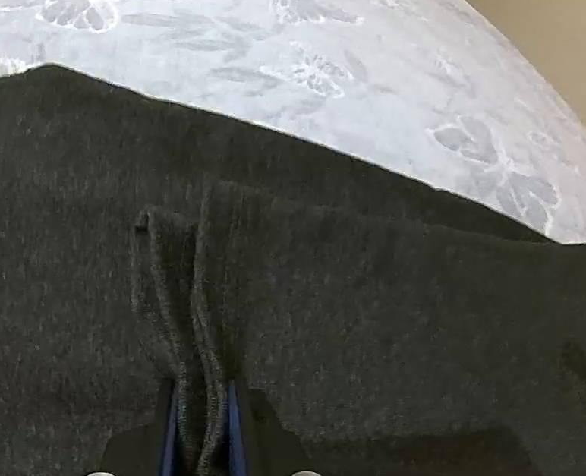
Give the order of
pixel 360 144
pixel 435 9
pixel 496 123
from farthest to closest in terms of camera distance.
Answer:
1. pixel 435 9
2. pixel 496 123
3. pixel 360 144

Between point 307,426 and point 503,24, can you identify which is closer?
point 307,426

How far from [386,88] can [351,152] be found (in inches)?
4.55

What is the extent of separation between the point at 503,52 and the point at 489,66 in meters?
0.181

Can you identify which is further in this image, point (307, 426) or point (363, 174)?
point (363, 174)

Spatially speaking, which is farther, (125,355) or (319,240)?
(319,240)

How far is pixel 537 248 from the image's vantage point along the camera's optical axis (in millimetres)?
253

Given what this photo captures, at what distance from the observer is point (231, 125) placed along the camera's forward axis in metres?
0.210

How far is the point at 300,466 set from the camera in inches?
3.30

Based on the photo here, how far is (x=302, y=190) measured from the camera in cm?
20.2

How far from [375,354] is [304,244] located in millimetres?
49

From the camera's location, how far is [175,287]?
14.4 centimetres

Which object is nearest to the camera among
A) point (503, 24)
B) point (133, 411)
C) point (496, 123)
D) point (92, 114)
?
point (133, 411)

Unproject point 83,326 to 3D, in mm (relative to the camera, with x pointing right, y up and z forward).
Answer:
(-61, -26, 125)

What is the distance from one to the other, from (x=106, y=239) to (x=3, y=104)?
0.277 ft

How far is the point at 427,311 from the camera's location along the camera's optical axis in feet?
0.600

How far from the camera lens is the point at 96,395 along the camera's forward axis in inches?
4.51

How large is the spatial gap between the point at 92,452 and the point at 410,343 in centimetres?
11.7

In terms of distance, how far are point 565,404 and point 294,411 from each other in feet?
0.464

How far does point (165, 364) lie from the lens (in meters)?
0.127

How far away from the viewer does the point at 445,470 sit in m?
0.139

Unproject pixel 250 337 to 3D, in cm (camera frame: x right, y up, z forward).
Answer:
(-1.3, -3.1, 14.4)

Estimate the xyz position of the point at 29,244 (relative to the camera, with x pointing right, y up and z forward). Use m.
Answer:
(-0.084, -0.001, 0.134)
